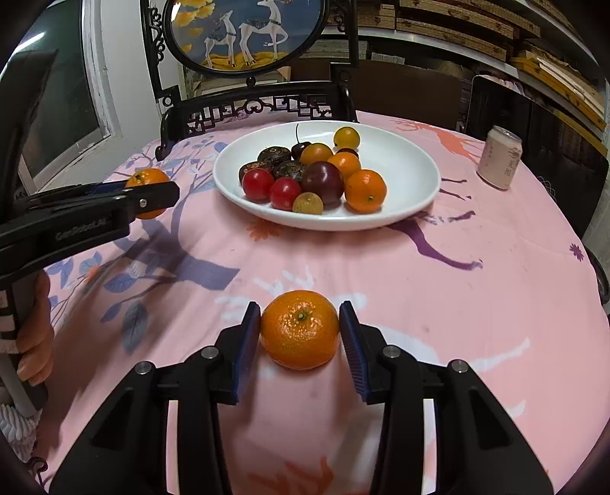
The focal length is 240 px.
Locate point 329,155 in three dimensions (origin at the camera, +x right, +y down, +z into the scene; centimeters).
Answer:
(3.0, -10.2, 24.2)

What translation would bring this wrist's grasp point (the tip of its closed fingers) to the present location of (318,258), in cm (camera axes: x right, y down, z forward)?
(1.2, -2.9, 5.4)

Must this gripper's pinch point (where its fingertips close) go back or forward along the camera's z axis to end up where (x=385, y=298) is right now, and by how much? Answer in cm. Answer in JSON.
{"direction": "forward", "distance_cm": 2.6}

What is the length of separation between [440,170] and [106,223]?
0.372 metres

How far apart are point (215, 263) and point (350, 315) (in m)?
0.124

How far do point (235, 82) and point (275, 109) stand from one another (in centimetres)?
97.8

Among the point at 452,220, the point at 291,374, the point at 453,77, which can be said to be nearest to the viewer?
the point at 291,374

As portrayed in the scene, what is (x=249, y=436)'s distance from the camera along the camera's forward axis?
9.6cm

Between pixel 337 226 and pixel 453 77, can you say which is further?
pixel 453 77

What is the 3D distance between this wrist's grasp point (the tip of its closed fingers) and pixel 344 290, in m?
0.045

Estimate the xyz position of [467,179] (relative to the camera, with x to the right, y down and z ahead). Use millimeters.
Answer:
(244, -101, 271)

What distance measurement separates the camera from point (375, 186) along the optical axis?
0.617 ft

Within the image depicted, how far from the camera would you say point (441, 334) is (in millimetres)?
131

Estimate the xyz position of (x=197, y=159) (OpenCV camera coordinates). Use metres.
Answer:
(-0.166, -0.142, 0.327)

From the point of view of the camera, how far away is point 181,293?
0.540 feet

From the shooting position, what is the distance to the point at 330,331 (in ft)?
0.379

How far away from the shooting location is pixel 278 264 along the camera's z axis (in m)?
0.181

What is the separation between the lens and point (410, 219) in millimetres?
213

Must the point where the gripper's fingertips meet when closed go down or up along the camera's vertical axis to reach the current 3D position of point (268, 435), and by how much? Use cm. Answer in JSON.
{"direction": "down", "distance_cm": 6.6}

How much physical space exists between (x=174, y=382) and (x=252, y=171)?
0.187m

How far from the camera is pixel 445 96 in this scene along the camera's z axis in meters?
0.729

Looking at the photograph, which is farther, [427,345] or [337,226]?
[337,226]

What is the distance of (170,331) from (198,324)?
23 millimetres

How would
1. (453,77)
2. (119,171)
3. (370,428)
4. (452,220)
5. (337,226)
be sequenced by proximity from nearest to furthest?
(370,428) < (337,226) < (452,220) < (119,171) < (453,77)

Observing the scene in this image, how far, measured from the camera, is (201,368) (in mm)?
67

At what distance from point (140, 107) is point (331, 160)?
1340mm
